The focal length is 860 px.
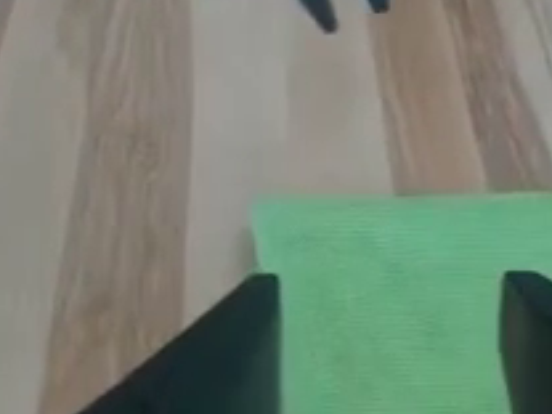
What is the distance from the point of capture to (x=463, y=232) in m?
0.364

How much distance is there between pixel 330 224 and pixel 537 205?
0.096 metres

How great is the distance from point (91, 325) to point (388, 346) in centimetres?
11.0

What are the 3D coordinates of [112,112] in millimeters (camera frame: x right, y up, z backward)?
(-73, 42, -386)

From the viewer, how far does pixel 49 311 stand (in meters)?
0.321

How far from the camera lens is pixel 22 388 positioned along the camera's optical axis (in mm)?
301

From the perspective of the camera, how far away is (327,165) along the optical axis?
14.99 inches

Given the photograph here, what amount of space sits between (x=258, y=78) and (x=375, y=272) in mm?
119

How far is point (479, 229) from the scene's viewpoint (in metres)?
0.366

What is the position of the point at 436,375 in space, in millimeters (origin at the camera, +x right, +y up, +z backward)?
(59, -62, -320)

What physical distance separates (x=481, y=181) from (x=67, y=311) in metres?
0.187

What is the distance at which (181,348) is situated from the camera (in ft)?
0.271

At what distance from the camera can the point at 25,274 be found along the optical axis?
329 mm

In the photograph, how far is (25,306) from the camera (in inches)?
12.64

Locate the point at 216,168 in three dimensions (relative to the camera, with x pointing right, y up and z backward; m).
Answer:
(-0.025, 0.017, -0.372)

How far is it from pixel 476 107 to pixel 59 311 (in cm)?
21.9

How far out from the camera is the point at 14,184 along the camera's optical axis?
13.98 inches
